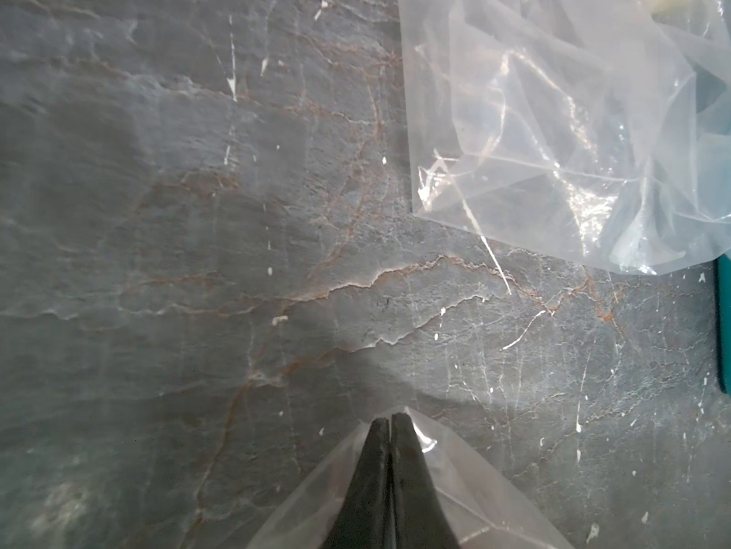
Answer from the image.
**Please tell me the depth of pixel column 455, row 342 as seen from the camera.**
0.123 m, roughly.

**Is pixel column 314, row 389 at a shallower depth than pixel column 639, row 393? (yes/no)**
yes

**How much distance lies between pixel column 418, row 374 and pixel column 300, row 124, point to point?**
I get 0.092 m.

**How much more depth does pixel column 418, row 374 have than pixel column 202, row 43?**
Pixel column 418, row 374 is farther by 0.023 m.

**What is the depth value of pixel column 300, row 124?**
The camera is 0.103 m from pixel column 300, row 124.

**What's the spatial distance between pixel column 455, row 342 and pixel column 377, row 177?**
Approximately 0.068 m.

